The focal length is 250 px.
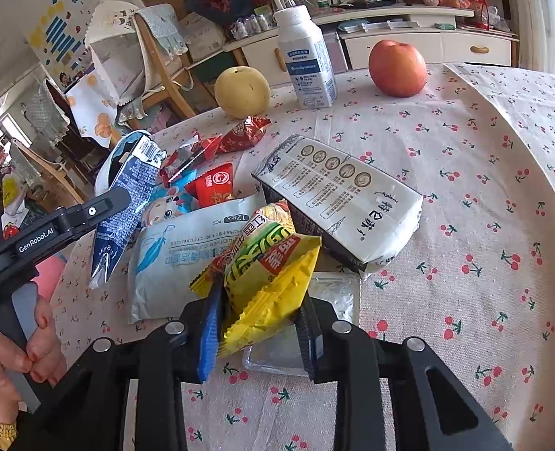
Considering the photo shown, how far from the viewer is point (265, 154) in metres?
0.264

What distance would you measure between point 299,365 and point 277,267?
0.201ft

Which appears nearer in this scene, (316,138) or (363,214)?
(363,214)

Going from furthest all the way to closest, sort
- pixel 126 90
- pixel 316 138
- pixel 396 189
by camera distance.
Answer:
1. pixel 126 90
2. pixel 316 138
3. pixel 396 189

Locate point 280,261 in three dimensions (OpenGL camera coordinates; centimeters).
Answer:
(0.1, -1.5, -10.2)

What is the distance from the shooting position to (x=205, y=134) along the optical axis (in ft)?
1.181

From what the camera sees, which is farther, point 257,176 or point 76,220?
point 257,176

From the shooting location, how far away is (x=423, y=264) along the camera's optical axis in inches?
5.36

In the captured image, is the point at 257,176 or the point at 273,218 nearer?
the point at 273,218

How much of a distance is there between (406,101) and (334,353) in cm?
28.7

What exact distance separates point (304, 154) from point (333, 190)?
0.047 meters

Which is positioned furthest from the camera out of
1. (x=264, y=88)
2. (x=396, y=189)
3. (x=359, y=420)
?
(x=264, y=88)

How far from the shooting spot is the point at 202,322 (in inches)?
3.13

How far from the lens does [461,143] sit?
17.6 centimetres

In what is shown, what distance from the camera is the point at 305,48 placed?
22.4 centimetres

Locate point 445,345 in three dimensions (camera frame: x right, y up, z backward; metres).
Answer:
(0.095, -0.067, -0.102)

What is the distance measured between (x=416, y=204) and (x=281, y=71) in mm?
1351

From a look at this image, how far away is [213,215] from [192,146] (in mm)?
140

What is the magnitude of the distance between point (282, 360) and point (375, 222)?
0.091m

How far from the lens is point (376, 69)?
0.241m

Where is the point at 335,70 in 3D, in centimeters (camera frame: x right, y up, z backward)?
(31.9, 81.3, -109.6)

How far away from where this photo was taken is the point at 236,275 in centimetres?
11.0

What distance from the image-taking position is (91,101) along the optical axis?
943mm
